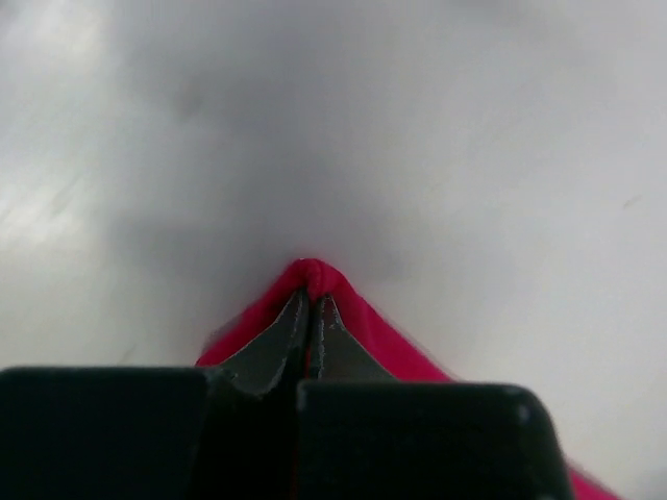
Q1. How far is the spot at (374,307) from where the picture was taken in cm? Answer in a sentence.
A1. Its depth is about 17 centimetres.

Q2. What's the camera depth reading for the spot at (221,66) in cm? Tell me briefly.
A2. Depth: 11 centimetres.

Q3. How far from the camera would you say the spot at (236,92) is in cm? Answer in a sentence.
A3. The depth is 12 centimetres.

